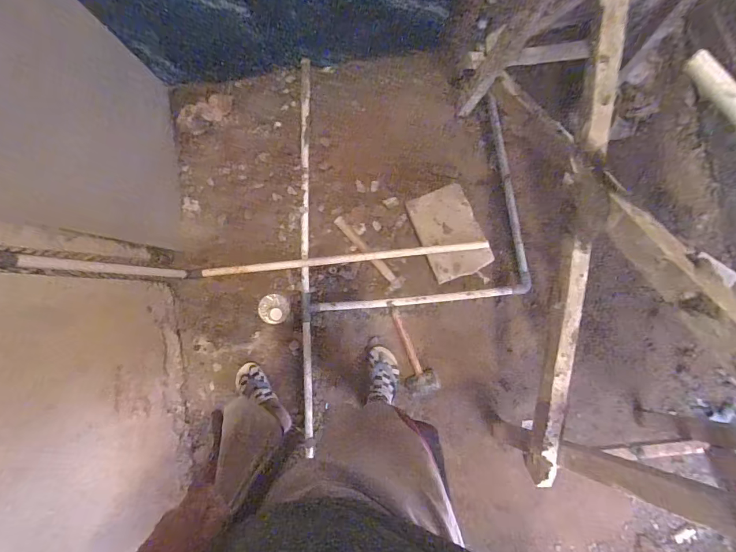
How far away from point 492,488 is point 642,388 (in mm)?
584

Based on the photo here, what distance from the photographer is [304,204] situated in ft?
4.385

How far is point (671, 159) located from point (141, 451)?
4.328 ft

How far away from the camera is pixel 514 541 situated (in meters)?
1.253

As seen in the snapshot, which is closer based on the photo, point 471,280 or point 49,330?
point 49,330

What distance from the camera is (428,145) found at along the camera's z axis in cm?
137.9

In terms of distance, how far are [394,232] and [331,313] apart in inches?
14.07

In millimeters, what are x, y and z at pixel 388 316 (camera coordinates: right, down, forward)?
(71, 143, 1361)

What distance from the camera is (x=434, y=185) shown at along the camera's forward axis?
1380 millimetres

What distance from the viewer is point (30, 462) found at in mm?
730

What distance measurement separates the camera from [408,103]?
1356 millimetres

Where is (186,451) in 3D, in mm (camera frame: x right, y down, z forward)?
(-589, 569, 1257)

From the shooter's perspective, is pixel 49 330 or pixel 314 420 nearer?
pixel 49 330

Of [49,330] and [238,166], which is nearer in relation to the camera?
[49,330]

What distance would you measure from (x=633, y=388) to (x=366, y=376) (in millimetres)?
877

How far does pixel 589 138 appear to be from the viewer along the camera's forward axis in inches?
26.83

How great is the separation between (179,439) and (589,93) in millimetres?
1404

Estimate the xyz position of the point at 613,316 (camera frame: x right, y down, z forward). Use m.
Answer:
(0.834, 0.138, 1.319)

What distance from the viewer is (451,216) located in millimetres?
1352

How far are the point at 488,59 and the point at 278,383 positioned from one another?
1208mm

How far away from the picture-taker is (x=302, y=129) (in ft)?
4.454
